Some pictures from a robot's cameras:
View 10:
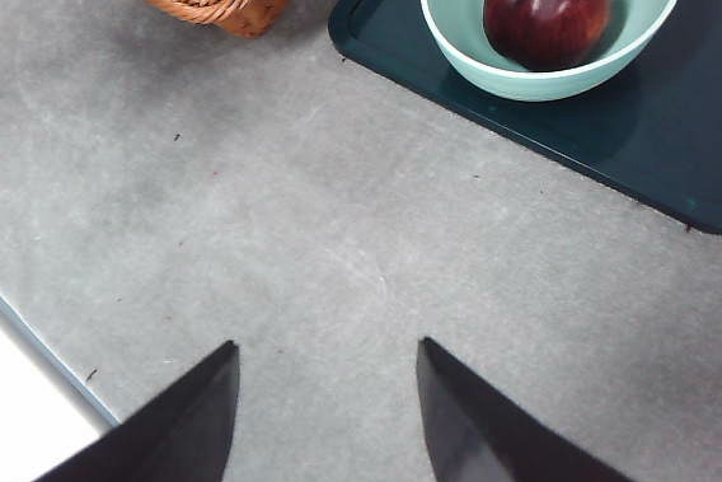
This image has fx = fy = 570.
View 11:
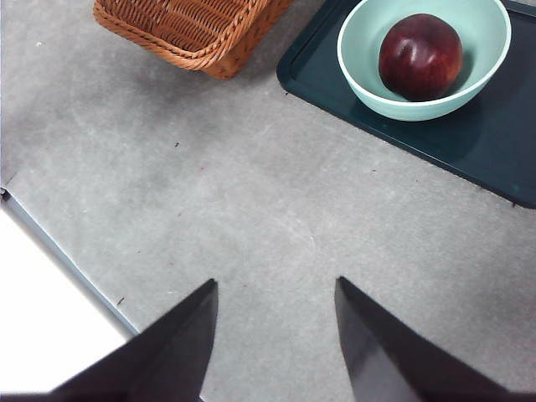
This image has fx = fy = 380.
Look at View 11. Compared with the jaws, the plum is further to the right in the image.
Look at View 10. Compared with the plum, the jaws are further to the left in the image.
